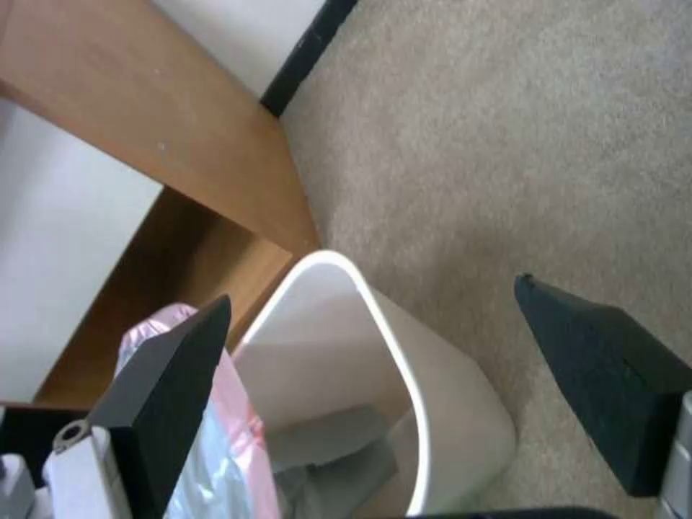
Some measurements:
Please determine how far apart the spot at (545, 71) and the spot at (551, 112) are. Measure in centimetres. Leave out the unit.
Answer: 5.0
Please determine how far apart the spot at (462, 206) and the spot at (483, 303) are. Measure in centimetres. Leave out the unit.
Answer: 10.6
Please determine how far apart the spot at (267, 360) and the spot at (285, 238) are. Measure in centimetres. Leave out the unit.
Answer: 27.4
